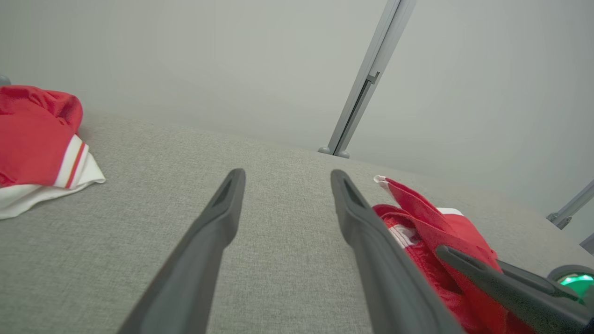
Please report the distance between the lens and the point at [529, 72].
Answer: 633 mm.
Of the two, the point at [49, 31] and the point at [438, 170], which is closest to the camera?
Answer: The point at [49, 31] is closer.
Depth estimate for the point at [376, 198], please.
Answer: Maybe 345 mm.
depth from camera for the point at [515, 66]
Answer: Depth: 624 mm.
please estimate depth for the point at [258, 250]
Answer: 218 mm or so.
